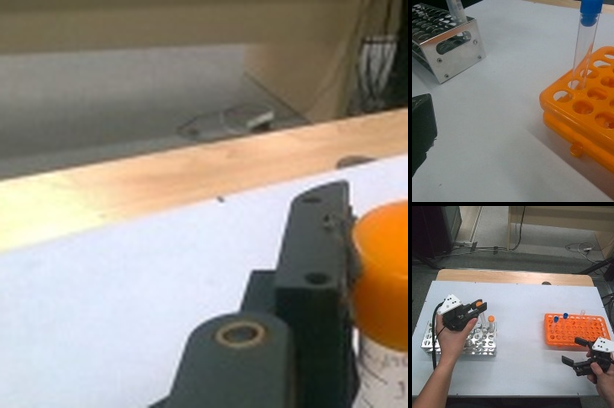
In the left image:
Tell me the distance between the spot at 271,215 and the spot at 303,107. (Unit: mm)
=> 1765 mm
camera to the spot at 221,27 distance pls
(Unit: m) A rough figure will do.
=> 1.73 m
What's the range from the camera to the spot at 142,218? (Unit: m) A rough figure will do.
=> 0.40 m
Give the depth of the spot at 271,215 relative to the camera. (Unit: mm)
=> 411 mm
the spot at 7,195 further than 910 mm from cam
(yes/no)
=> no
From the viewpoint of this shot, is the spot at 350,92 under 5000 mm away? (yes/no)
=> yes
